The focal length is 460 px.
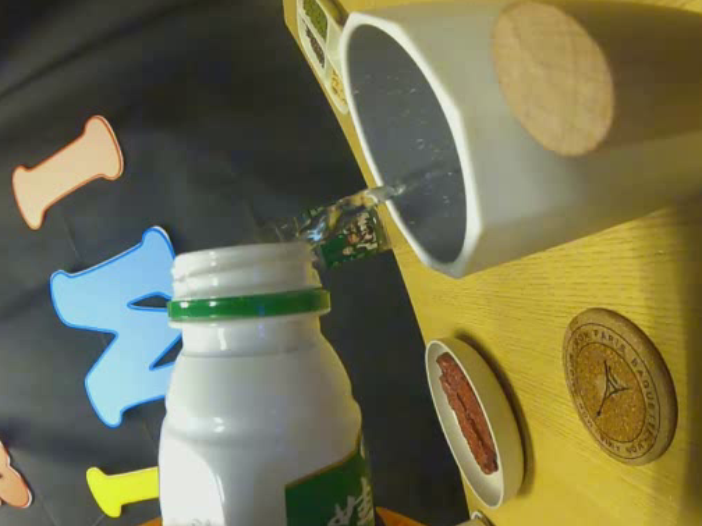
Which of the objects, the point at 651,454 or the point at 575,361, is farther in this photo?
the point at 575,361

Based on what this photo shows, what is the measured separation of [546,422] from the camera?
27.3 cm

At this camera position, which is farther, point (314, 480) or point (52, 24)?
point (52, 24)

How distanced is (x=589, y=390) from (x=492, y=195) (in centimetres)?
17.5

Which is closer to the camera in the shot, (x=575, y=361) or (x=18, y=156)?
(x=575, y=361)

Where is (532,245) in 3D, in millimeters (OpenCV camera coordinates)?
(39, -5, 92)

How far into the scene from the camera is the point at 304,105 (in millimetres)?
810

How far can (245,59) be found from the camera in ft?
2.636

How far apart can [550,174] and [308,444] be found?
0.077 metres

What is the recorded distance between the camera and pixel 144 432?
30.13 inches

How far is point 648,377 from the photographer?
149 mm

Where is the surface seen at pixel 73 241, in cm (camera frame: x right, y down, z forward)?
(-55.1, -7.0, 80.0)

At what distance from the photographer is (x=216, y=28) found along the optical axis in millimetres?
784

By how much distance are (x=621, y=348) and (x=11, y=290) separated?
1.052 meters

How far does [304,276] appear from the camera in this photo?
0.333ft

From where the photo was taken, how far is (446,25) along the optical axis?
0.242ft

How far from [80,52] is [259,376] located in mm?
997

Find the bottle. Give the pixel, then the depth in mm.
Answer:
[266, 484], 82 mm
